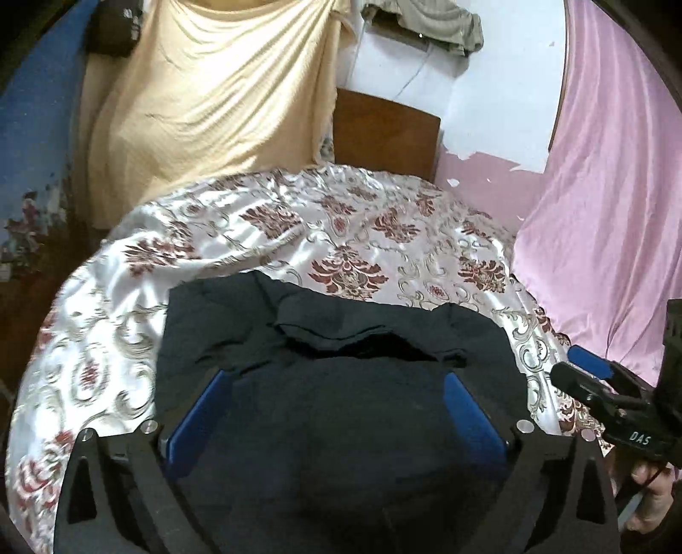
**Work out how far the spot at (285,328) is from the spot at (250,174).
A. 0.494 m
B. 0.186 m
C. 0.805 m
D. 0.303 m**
C

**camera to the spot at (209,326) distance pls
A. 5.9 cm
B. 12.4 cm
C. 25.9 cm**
C

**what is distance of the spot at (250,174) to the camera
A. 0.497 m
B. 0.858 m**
B

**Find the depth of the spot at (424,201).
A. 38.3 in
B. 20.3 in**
A

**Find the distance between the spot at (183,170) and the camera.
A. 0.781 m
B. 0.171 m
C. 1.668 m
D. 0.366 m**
A

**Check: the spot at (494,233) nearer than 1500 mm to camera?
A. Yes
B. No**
A

